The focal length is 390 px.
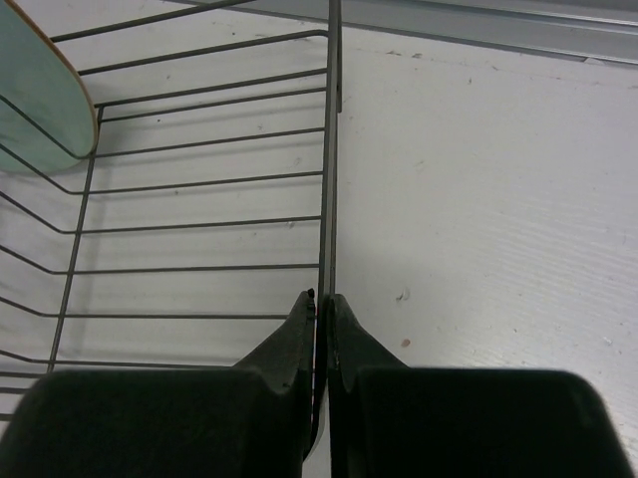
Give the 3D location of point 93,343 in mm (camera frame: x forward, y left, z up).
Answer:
(269, 156, -69)

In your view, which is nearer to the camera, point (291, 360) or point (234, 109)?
point (291, 360)

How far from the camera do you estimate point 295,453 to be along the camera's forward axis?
5.9 centimetres

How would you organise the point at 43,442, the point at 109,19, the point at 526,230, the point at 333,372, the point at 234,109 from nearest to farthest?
the point at 43,442, the point at 333,372, the point at 526,230, the point at 234,109, the point at 109,19

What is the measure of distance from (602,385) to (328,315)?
0.552 feet

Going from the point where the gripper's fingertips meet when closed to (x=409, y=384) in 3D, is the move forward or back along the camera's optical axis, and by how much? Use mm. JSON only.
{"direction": "back", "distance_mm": 116}

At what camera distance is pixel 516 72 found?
0.248 meters

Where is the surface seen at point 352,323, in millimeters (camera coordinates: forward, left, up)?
(111, -10, -23)

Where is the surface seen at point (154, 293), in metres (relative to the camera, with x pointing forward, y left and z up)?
(0.267, 0.112, -0.034)

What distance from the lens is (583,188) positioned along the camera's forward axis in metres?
0.219

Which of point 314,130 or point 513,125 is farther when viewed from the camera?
point 314,130

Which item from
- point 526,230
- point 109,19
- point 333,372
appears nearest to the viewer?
point 333,372

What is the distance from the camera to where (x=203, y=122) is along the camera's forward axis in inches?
11.69

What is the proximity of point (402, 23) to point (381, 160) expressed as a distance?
0.114 metres

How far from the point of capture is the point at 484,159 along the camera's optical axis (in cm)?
23.7

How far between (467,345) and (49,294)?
291 mm

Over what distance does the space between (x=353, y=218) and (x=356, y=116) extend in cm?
7.4

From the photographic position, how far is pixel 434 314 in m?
0.222

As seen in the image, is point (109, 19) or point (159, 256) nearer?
point (159, 256)

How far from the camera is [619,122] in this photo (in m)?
0.223

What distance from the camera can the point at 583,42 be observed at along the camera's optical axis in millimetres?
245

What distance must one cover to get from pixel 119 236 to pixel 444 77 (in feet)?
0.839

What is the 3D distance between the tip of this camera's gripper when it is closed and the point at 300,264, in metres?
0.099

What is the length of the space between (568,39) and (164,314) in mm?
322

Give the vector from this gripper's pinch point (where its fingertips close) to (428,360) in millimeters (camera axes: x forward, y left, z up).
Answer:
(68, -64, -43)

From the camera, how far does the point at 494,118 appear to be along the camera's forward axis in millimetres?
243

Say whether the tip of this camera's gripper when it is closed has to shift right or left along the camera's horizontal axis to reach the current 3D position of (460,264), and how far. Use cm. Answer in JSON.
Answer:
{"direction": "right", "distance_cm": 8.5}
